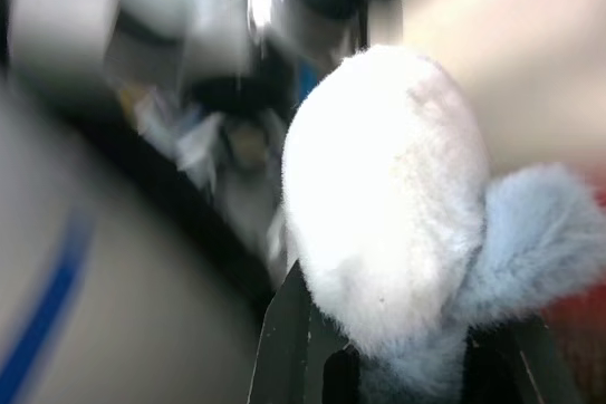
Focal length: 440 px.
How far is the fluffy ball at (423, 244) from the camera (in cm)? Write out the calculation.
Physical size ~ 4.4 cm
Edges: (297, 113), (497, 321)
Size in the image = sqrt((497 - 297)**2 + (321 - 113)**2) = 289 px
Depth = focal length * physical size / size in the image = 440 * 4.4 / 289 = 6.7 cm
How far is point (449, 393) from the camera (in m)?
0.07
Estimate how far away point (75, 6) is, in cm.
21.9
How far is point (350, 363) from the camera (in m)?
0.06
